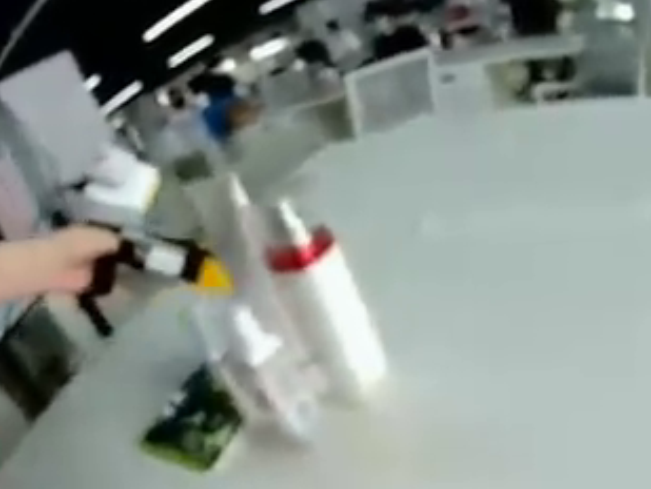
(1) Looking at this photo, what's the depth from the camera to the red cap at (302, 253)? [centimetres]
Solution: 27.1cm
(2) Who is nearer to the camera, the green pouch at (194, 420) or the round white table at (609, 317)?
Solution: The round white table
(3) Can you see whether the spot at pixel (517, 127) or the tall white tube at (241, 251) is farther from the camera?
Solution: The spot at pixel (517, 127)
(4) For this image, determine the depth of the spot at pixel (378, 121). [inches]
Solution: 73.1in
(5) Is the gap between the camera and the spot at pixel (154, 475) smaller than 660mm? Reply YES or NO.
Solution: YES
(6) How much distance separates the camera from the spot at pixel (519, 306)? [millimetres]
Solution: 340mm
